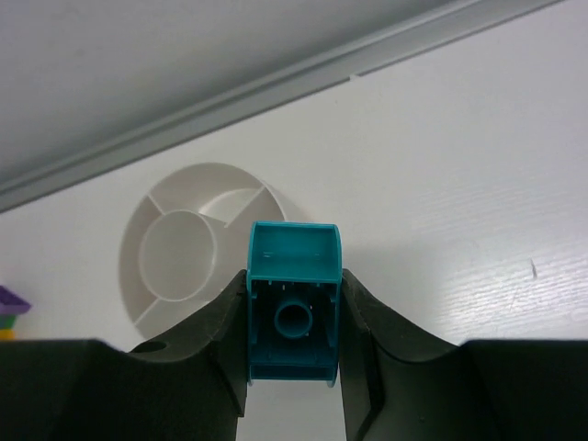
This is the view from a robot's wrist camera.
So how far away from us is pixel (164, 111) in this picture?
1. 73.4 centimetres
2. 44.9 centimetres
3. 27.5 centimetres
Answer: 2
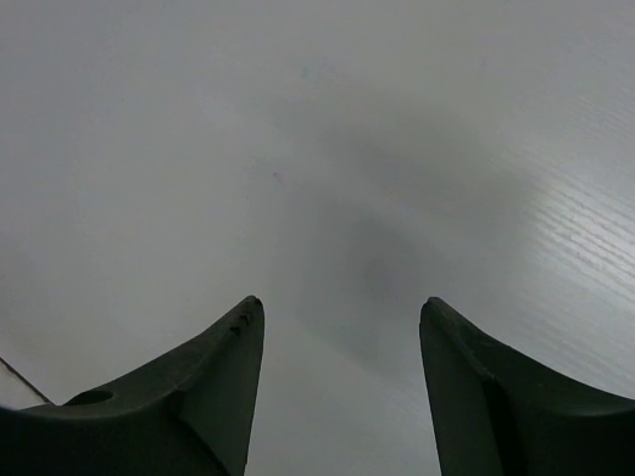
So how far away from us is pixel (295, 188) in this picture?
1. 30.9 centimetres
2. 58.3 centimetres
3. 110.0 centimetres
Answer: 1
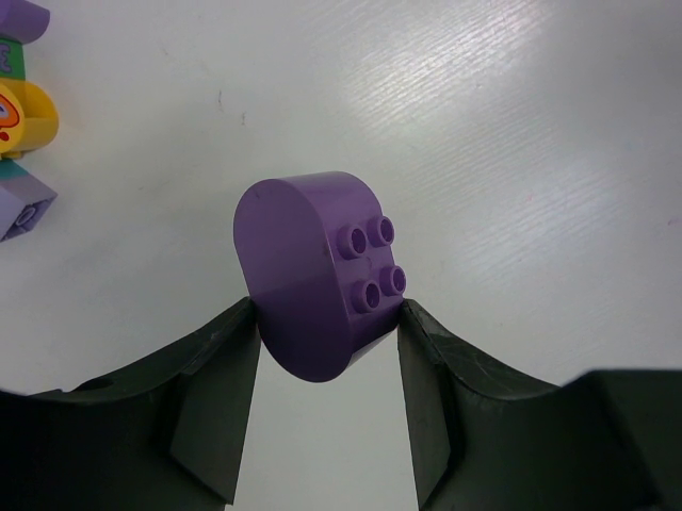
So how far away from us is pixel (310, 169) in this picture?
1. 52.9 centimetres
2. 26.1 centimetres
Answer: 2
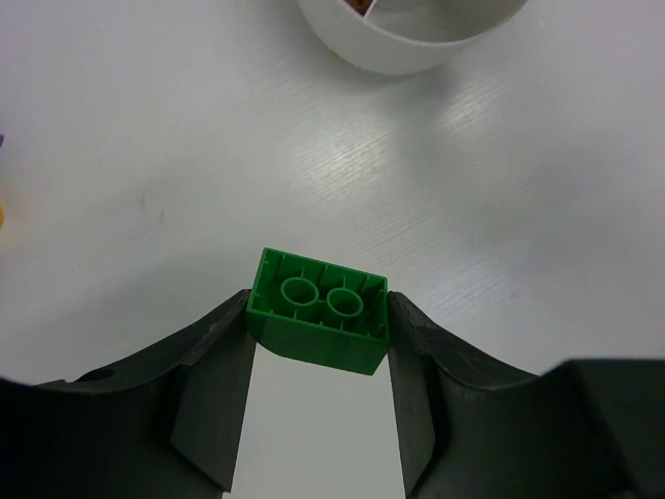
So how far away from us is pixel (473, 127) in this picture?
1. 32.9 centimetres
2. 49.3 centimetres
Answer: 1
